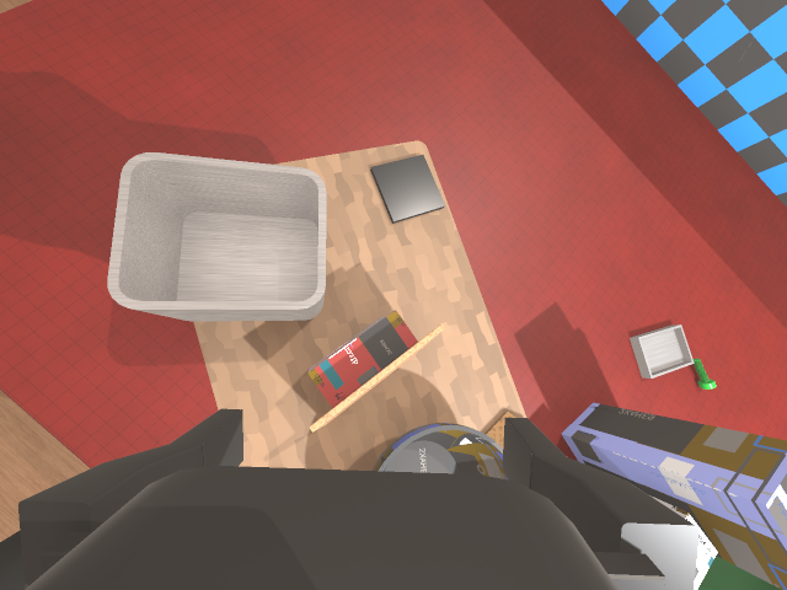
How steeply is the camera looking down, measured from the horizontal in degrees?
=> 73 degrees.
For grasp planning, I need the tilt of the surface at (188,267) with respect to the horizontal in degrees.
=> 0 degrees.
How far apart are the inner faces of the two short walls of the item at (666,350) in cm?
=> 6.8 centimetres.
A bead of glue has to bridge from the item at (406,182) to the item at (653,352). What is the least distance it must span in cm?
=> 27.8 centimetres.
